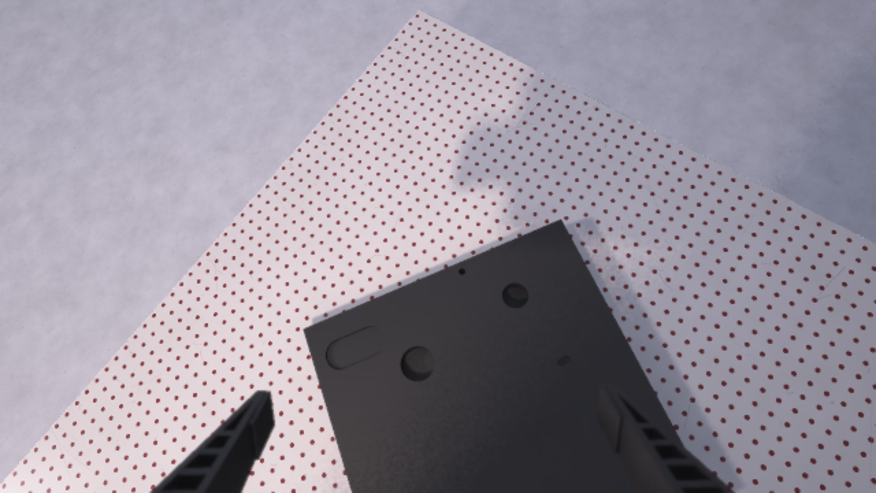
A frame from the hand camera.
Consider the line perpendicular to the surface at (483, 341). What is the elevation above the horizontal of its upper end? ~90 deg
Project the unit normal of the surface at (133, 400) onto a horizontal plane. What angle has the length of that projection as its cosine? ~90 deg
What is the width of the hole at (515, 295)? ~20 millimeters
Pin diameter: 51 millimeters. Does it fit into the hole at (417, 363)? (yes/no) no
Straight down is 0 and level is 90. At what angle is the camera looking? ~20 deg
